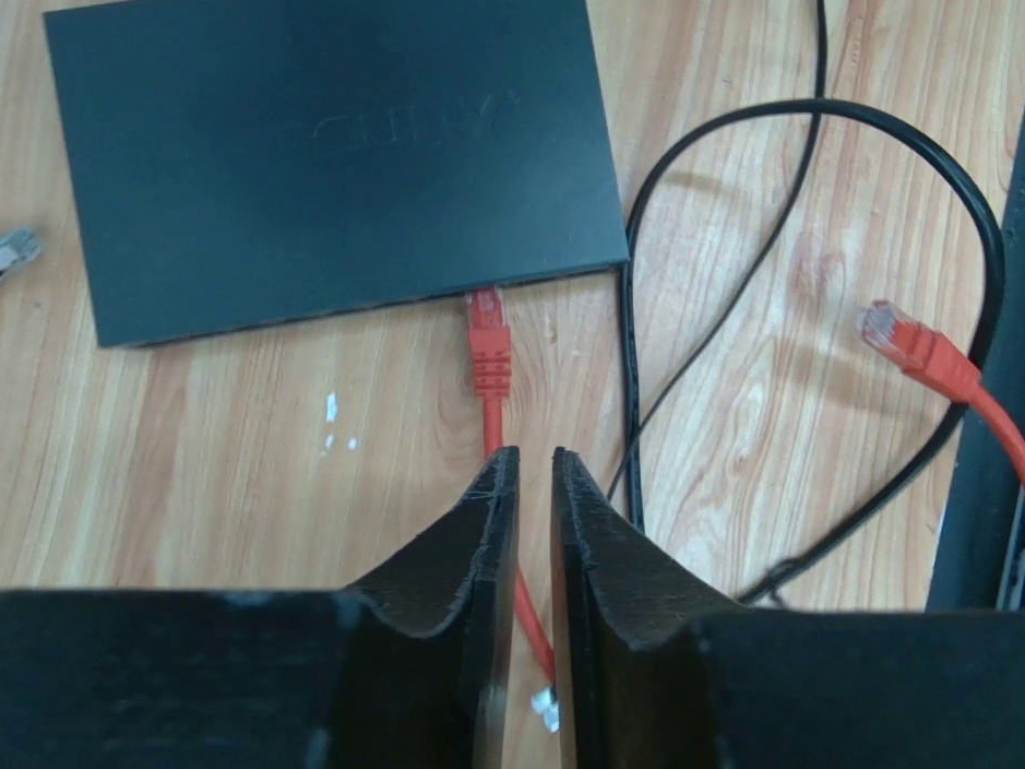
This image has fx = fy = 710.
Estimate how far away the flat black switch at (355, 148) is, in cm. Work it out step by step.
True size ≈ 15.8 cm
Endpoints: (70, 176), (606, 125)
Size in pixels = √((606 − 70)² + (176 − 125)²) = 538 px
Depth = focal length × true size ÷ size in pixels = 710 × 15.8 ÷ 538 = 20.9 cm
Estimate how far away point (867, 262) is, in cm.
24.1
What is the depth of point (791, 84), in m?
0.240
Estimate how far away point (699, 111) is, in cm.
23.9
